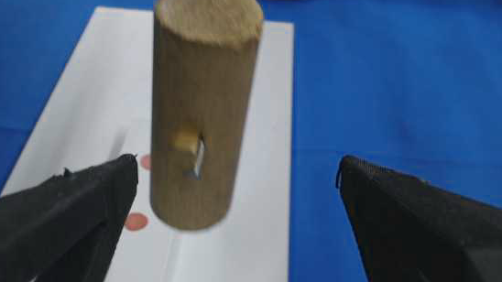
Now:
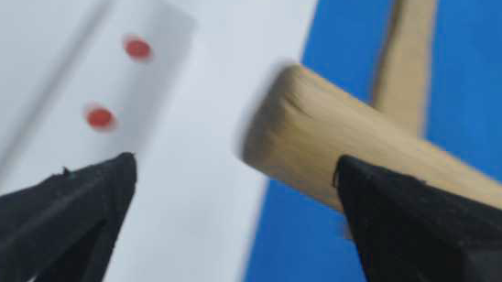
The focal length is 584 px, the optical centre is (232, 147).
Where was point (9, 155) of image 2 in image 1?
hidden
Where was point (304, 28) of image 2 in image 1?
[289, 102]
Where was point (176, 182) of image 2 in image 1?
[216, 254]
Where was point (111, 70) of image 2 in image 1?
hidden
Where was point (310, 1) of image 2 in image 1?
[286, 80]
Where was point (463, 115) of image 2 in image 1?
[456, 123]
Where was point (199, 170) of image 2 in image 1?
[233, 239]
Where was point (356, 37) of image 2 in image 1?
[337, 94]
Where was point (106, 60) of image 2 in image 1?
hidden
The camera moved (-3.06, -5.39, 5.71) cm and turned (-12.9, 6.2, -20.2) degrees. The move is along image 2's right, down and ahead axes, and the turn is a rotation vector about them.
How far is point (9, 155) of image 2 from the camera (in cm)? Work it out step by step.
In image 1: hidden, so can't triangulate
Depth ≈ 32.1 cm
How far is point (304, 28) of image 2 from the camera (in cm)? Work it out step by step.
In image 1: (289, 102)
Lens distortion: small
With the camera's turn undone = (289, 102) rotated by (12.9, -6.2, 20.2) degrees = (264, -19)
Parallax in y = -19 - 28 = -47 px
Pixels from centre = -19 - 147 = -166 px
Depth = (focal length * move down - pixels from centre * move ahead) / parallax = (584 * (-5.39) - (-166) * 5.71) / (-47) = (-3147.76 - (-947.86)) / (-47) = -2199.9 / (-47) = 46.8 cm
